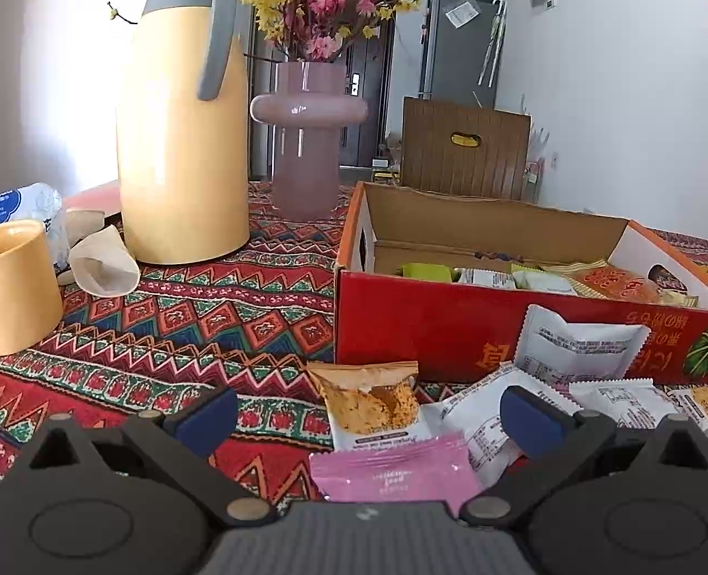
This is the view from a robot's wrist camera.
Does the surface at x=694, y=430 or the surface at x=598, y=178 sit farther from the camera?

The surface at x=598, y=178.

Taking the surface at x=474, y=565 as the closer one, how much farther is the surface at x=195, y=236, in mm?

318 mm.

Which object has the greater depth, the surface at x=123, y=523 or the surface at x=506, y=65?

The surface at x=506, y=65.

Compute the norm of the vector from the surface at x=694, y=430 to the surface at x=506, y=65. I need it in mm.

3043 mm.

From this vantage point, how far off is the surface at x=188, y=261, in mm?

369 mm.

